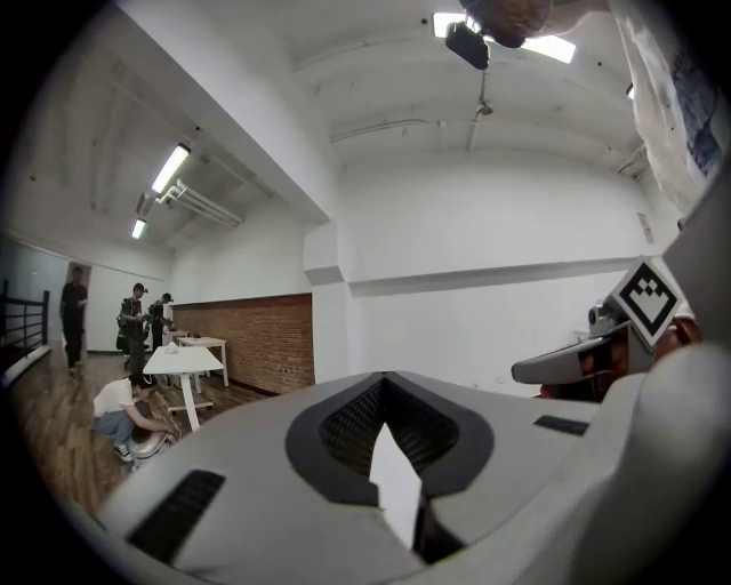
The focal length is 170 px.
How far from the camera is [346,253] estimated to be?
177.2 cm

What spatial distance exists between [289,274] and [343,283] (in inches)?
31.59

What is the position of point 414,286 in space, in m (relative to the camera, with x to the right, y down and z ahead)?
(0.431, -0.036, 1.717)

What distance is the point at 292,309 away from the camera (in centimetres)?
203.2

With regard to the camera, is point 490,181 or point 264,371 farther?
point 264,371

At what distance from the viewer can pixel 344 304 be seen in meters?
1.69

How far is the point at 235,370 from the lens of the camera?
2.11m

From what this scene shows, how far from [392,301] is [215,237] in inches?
144.38

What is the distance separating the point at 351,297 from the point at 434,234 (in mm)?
1070

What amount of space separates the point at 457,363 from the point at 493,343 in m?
0.41

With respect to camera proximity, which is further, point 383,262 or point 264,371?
point 264,371

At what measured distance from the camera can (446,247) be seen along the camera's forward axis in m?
1.55

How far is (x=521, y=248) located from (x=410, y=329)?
1394mm

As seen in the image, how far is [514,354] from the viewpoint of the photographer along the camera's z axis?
135.1cm

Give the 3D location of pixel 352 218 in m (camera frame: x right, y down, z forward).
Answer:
(-0.214, -0.792, 1.832)

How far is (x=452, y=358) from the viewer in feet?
4.94

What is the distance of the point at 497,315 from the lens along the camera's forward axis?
146.0 cm

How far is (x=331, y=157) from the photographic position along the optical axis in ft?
5.48

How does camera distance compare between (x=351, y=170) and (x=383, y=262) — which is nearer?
(x=383, y=262)

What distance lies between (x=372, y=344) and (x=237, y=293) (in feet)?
7.17

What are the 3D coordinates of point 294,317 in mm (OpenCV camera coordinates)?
(-956, 338, 2006)
